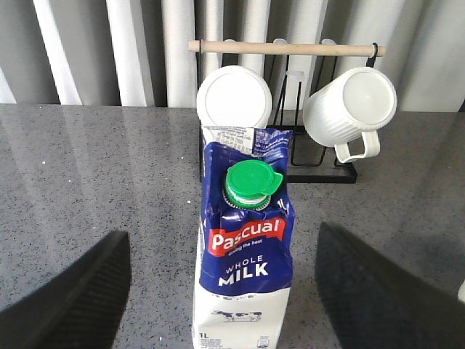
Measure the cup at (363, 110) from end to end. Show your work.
Real size ~ 11.0 cm
Opposite edges: (319, 142), (394, 90)
Size in the image = sqrt((394 - 319)**2 + (142 - 90)**2) = 91 px
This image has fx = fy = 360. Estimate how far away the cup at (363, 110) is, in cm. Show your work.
Distance = focal length * real size / size in the image = 360 * 11.0 / 91 = 43.5 cm
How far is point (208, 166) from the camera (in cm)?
22.7
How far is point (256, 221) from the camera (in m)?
0.218
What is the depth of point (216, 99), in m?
0.396
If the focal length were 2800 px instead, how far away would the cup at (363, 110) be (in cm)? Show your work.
Distance = focal length * real size / size in the image = 2800 * 11.0 / 91 = 338.5 cm
